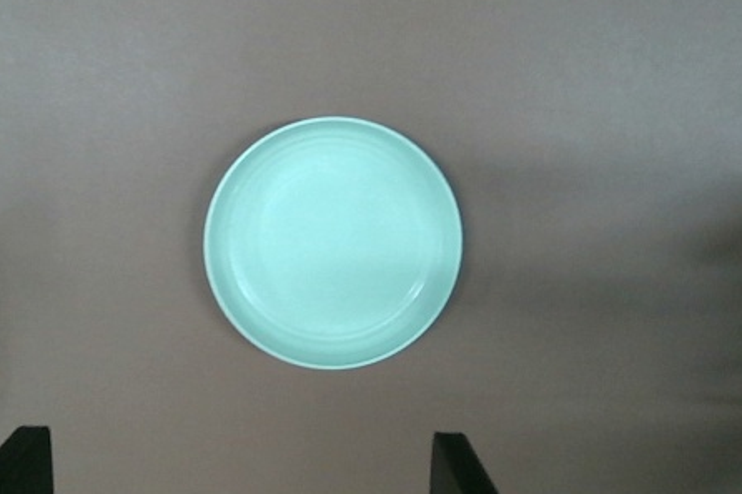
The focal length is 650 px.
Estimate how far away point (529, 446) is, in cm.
55.0
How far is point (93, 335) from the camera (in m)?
0.542
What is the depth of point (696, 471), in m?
0.550
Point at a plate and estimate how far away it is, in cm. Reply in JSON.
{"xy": [335, 227], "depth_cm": 51.8}
